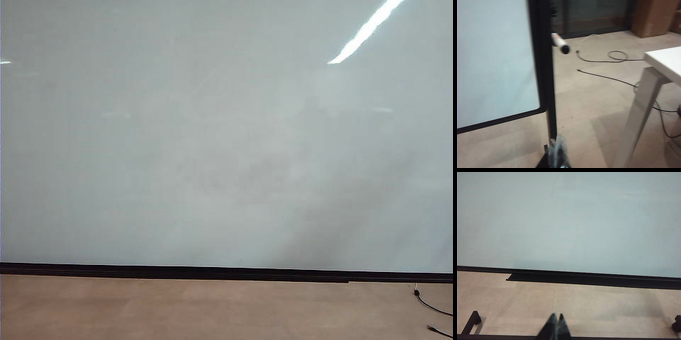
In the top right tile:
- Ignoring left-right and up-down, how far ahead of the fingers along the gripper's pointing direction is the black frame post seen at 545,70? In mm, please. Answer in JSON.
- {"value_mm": 220}
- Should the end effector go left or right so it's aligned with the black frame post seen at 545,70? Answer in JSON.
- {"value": "left"}
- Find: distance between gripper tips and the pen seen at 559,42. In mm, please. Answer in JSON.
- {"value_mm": 199}
